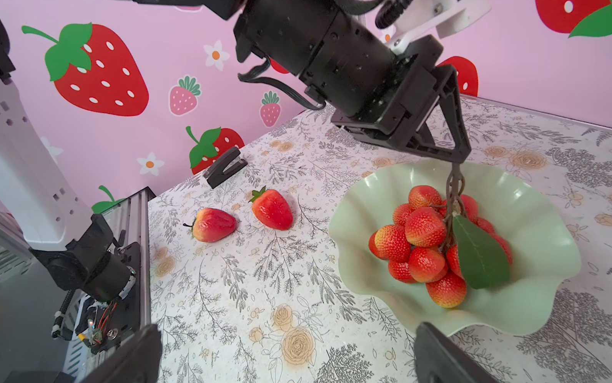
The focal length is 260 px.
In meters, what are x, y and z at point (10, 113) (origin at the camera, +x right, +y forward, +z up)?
(-0.278, 0.222, 0.068)

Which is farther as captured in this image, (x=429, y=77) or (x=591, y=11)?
(x=591, y=11)

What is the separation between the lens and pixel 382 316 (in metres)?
0.303

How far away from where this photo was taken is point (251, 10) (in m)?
0.158

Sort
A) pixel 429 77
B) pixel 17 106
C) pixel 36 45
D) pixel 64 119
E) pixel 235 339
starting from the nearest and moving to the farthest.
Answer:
pixel 429 77 → pixel 17 106 → pixel 235 339 → pixel 36 45 → pixel 64 119

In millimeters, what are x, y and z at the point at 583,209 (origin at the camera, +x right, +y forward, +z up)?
(329, 333, -21)

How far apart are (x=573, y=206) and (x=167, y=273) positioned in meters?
0.590

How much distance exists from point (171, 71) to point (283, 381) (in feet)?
2.053

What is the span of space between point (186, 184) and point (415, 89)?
59.9 centimetres

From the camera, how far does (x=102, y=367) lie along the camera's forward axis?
6.8 centimetres

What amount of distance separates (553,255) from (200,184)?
61.0cm

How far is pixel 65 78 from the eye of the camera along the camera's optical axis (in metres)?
0.500

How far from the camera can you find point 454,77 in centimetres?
17.8

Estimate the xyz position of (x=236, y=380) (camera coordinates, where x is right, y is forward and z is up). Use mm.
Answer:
(-81, 294, -203)

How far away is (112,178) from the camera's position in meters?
0.625

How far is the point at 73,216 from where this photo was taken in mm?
305

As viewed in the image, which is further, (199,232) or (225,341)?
(199,232)

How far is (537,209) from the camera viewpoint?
0.940ft

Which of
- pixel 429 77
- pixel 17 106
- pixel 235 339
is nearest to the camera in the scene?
pixel 429 77

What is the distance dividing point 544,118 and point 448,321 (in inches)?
16.20

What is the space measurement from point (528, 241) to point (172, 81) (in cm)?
69.9

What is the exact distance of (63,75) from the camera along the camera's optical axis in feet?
1.628
